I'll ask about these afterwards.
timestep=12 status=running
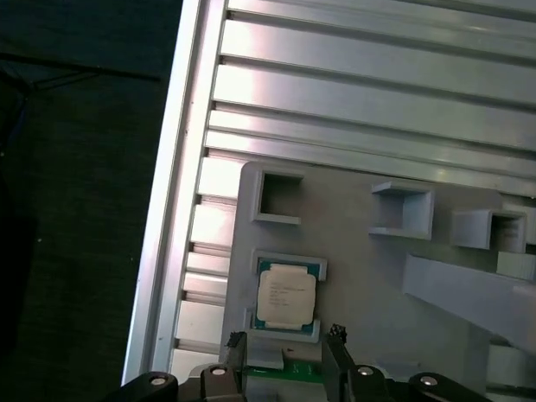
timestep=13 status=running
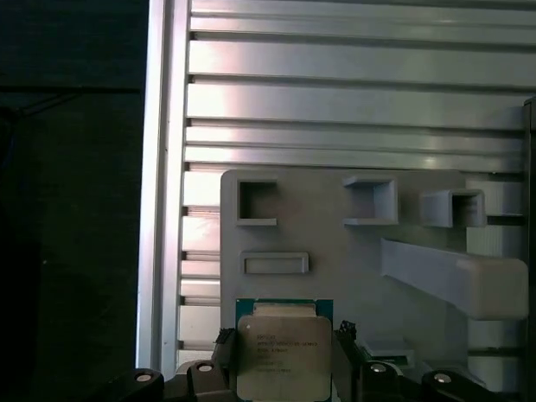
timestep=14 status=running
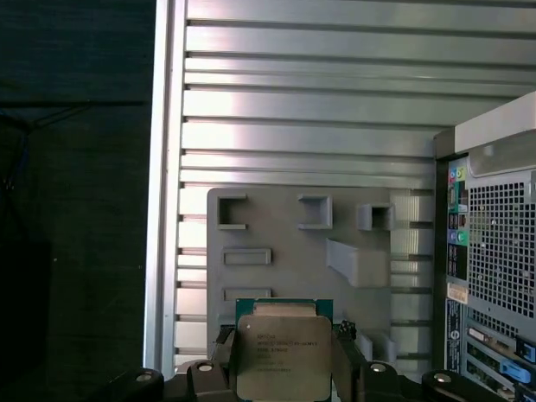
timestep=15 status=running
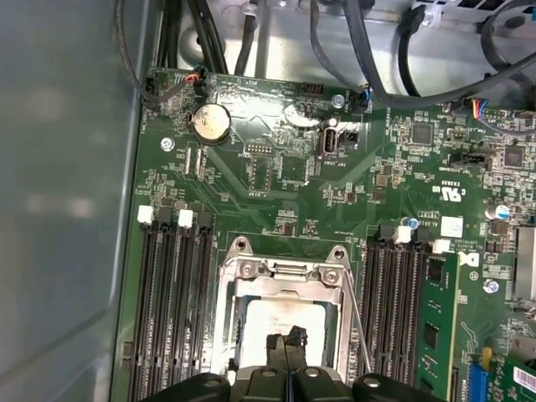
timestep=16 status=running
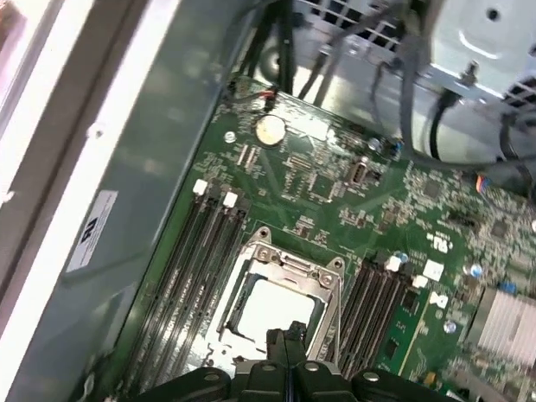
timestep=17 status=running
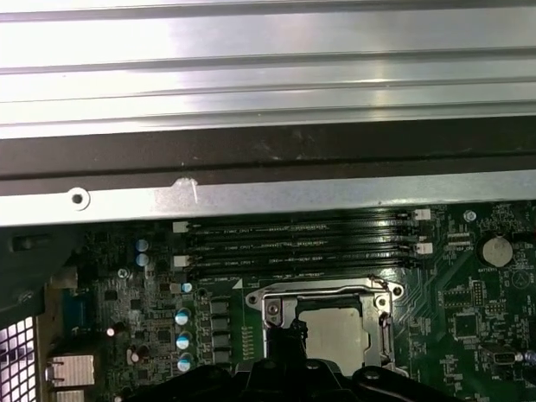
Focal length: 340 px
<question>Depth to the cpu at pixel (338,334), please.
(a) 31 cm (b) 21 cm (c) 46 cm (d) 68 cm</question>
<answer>(b)</answer>
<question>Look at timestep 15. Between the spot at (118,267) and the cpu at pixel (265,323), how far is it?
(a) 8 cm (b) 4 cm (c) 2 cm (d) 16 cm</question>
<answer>(a)</answer>
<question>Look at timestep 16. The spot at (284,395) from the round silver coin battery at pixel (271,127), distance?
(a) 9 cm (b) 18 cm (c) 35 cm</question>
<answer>(b)</answer>
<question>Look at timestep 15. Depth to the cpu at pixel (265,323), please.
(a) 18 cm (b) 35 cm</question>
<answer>(a)</answer>
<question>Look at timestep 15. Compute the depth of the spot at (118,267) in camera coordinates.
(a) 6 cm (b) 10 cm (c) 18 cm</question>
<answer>(c)</answer>
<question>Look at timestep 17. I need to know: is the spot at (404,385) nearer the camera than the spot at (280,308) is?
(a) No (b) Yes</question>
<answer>(b)</answer>
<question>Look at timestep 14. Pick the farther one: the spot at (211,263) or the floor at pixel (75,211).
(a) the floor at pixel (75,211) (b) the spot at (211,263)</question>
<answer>(a)</answer>
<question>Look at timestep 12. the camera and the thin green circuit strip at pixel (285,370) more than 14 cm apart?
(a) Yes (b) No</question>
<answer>(a)</answer>
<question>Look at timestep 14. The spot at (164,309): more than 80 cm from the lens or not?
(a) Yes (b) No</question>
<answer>(b)</answer>
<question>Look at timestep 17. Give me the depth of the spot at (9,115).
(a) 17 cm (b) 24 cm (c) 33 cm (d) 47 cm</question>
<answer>(b)</answer>
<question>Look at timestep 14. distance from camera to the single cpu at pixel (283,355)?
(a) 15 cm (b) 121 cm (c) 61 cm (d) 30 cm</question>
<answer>(a)</answer>
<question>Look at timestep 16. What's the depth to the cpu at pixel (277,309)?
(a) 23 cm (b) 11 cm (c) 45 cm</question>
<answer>(a)</answer>
